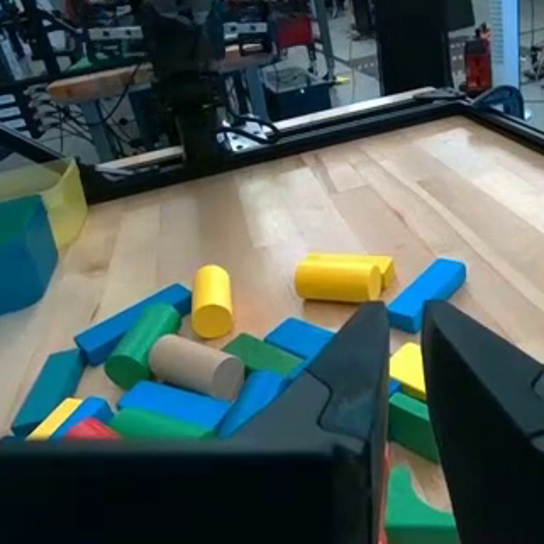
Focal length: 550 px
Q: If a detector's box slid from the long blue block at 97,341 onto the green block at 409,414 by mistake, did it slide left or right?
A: right
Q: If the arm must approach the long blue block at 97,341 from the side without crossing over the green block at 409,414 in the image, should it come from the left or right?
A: left
